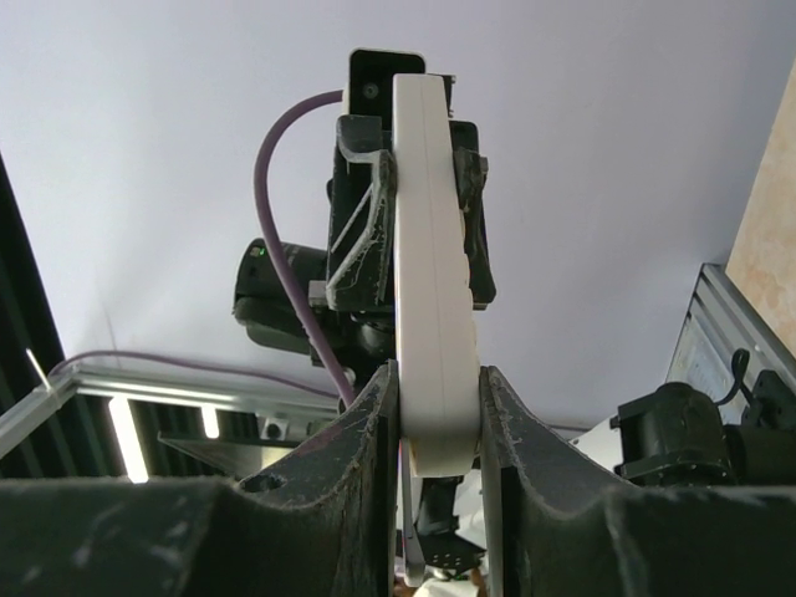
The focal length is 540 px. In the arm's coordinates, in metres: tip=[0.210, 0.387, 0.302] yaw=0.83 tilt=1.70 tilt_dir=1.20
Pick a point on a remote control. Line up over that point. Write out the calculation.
Remote control: at (433, 286)
Where the gripper would land: right of the picture
Error right in the picture ≈ 0.021 m, after correcting for the viewing angle (in raw pixels, the point is left of the landing spot)
Error up in the picture ≈ -0.013 m
Picture right, in the arm's axes = (cos(yaw), sin(yaw)) = (cos(0.83), sin(0.83)) = (0.675, 0.738)
Picture up, in the arm's axes = (-sin(yaw), cos(yaw)) = (-0.738, 0.675)
Move = error right × picture right + error up × picture up = 0.021 × (0.675, 0.738) + (-0.013) × (-0.738, 0.675) = (0.024, 0.007) m
Target = tip + move = (0.210, 0.387) + (0.024, 0.007) = (0.234, 0.394) m
Distance to move = √(0.024² + 0.007²) = 0.025 m
Lined up to begin with (within 0.02 m)? 0.025 ≥ 0.02, so no
